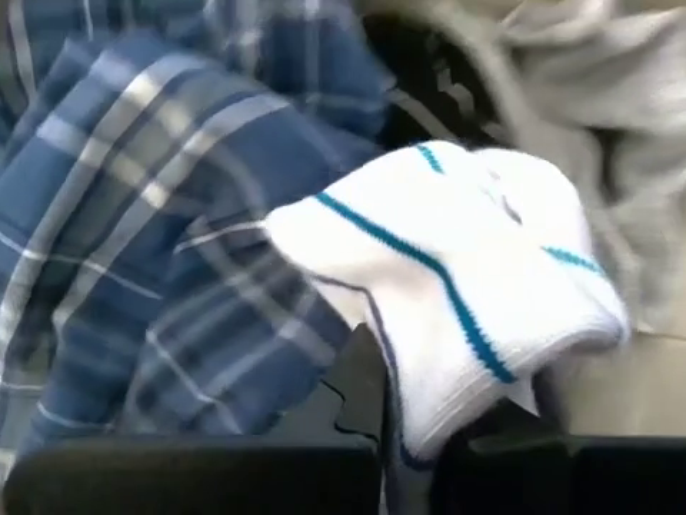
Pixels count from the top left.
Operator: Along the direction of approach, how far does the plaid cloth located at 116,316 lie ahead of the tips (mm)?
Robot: 26 mm
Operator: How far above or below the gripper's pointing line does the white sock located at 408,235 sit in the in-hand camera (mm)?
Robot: Up 30 mm
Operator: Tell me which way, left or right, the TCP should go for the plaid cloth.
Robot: Left
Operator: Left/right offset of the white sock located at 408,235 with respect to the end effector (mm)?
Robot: Right 2 mm
